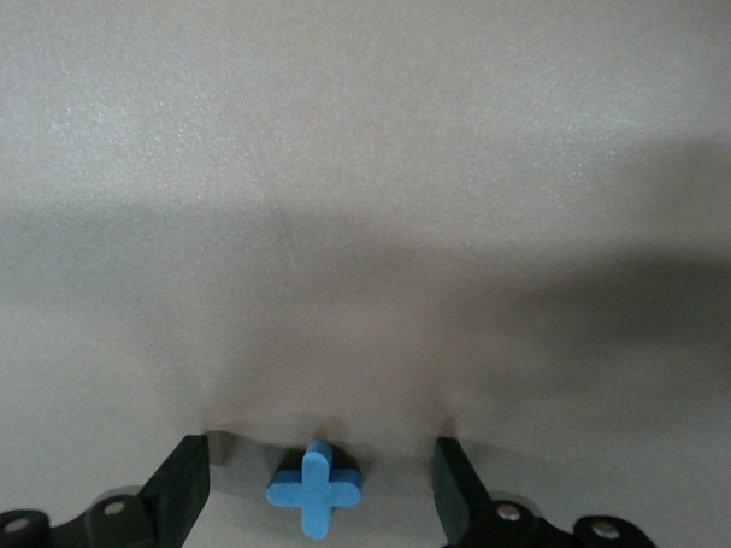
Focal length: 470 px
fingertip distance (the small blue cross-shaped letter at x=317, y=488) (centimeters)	2.1
